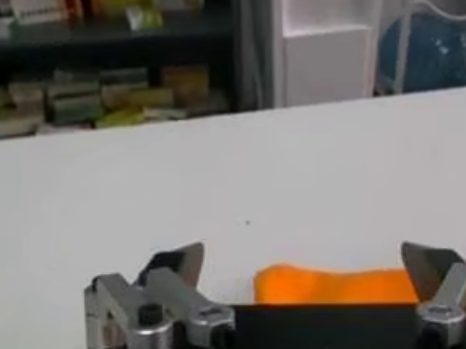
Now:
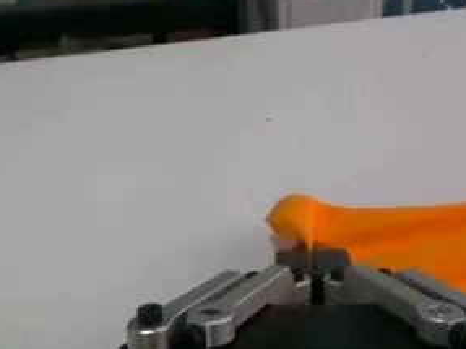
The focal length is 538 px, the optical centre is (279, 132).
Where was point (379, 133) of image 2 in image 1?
[364, 238]
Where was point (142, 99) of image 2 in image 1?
[117, 189]
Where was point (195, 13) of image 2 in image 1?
[191, 49]
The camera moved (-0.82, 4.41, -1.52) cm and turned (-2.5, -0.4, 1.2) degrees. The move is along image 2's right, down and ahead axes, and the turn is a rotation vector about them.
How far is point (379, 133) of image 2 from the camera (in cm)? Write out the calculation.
Same point in image 1: (364, 238)
Lens distortion: small
With the camera's turn undone = (364, 238) rotated by (2.5, 0.4, -1.2) degrees = (369, 212)
Shift in y = 212 - 133 = 79 px
Pixels from centre = 212 - 132 = 80 px
Depth = (focal length · move down - pixels from centre · move ahead) / shift = (538 · 4.41 - 80 · (-1.52)) / 79 = (2372.58 - (-121.6)) / 79 = 2494.18 / 79 = 31.6 cm
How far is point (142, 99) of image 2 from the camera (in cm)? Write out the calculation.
Same point in image 1: (117, 189)
Lens distortion: small
With the camera's turn undone = (117, 189) rotated by (2.5, 0.4, -1.2) degrees = (123, 169)
Shift in y = 169 - 99 = 70 px
Pixels from centre = 169 - 132 = 37 px
Depth = (focal length · move down - pixels from centre · move ahead) / shift = (538 · 4.41 - 37 · (-1.52)) / 70 = (2372.58 - (-56.24)) / 70 = 2428.82 / 70 = 34.7 cm
